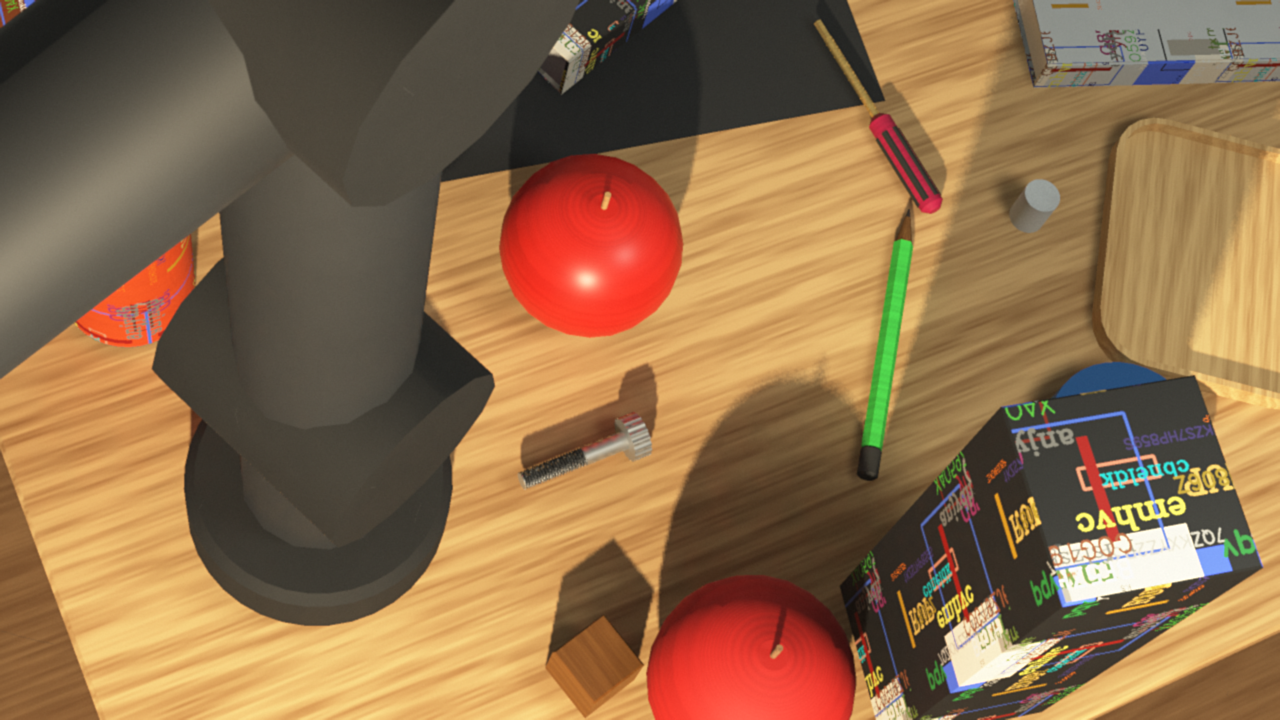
What's the z-distance of the cube at (594, 666) from the camera?
75.5 cm from the camera.

Distance of the spot at pixel (1276, 187) from the lens?
Somewhere near 92.4 cm.

What's the distance to the cap at (1034, 206) from the camera position?
Depth: 87.5 cm.

depth check: the spot at pixel (235, 68) vs the box at (1049, 554), which is farther
The box at (1049, 554) is further away.

Depth to the screwdriver at (891, 140), please.
Somewhere near 88.8 cm.

